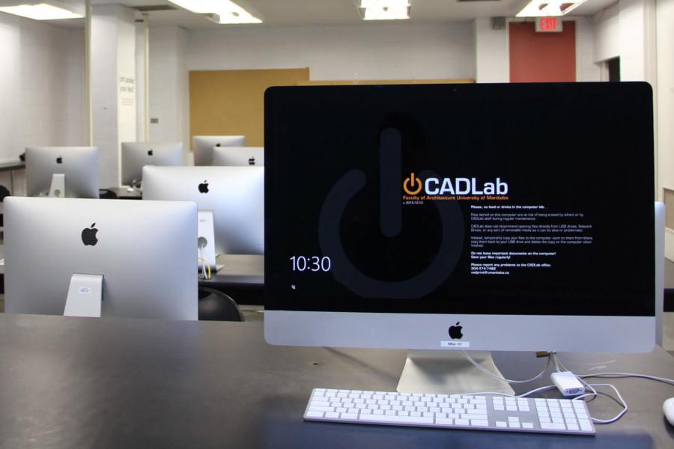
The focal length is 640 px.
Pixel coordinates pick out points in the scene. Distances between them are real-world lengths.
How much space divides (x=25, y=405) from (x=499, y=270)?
0.83 m

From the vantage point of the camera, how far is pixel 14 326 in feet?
4.95

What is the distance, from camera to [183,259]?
1.54 metres

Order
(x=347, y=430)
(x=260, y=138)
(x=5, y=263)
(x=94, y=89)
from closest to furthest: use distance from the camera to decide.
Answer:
(x=347, y=430) < (x=5, y=263) < (x=94, y=89) < (x=260, y=138)

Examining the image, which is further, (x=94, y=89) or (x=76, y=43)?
(x=76, y=43)

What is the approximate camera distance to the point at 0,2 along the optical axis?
6.14m

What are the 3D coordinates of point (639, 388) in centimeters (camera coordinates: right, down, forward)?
(54, 29, 115)

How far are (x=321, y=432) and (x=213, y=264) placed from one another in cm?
152

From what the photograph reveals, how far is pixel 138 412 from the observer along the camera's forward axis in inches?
41.1

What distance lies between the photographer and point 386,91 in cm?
111

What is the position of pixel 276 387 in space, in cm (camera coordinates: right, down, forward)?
(-11, 29, 115)

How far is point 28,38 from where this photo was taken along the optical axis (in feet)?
28.7

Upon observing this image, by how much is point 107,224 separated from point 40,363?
42 cm

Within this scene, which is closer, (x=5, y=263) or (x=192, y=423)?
(x=192, y=423)

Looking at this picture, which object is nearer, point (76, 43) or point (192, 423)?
point (192, 423)

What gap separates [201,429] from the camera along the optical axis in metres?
0.98

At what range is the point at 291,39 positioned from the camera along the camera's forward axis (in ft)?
31.2

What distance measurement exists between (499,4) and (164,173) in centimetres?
649

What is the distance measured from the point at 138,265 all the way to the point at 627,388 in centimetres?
110

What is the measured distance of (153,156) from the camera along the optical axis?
502 cm

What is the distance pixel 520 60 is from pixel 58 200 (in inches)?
323

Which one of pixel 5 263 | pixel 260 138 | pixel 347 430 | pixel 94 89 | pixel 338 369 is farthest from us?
pixel 260 138

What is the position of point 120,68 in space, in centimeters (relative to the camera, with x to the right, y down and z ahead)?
(-266, -192, 791)
